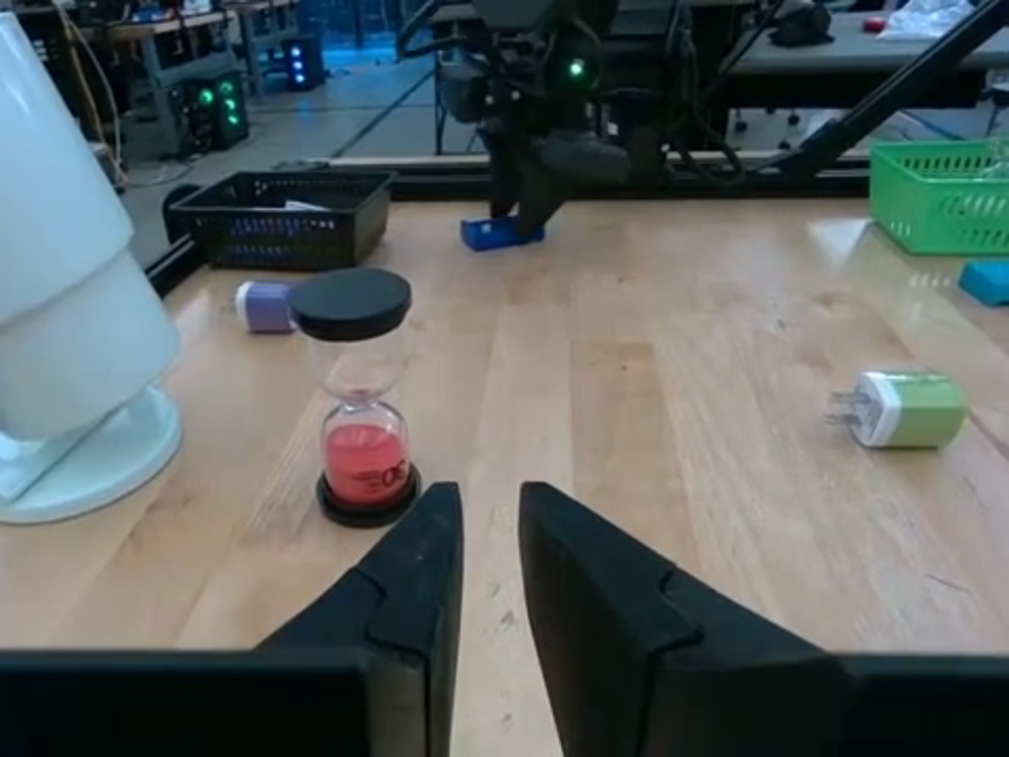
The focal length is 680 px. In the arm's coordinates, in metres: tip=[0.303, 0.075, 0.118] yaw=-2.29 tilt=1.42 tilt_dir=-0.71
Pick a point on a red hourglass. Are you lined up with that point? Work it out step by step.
Red hourglass: at (358, 400)
Where the gripper would land if lowered vertically: below the picture
Offset right in the picture ≈ -0.039 m
Offset up in the picture ≈ 0.144 m
Picture right, in the arm's axes = (cos(yaw), sin(yaw)) = (cos(-2.29), sin(-2.29)) = (-0.659, -0.752)
Picture up, in the arm's axes = (-sin(yaw), cos(yaw)) = (0.752, -0.659)
Move = offset right × picture right + offset up × picture up = -0.039 × (-0.659, -0.752) + 0.144 × (0.752, -0.659) = (0.134, -0.066) m
New position = tip + move = (0.303, 0.075) + (0.134, -0.066) = (0.437, 0.009) m
Distance to move = √(0.134² + (-0.066)²) = 0.149 m
Lined up (within 0.02 m)? 0.149 ≥ 0.02, so no
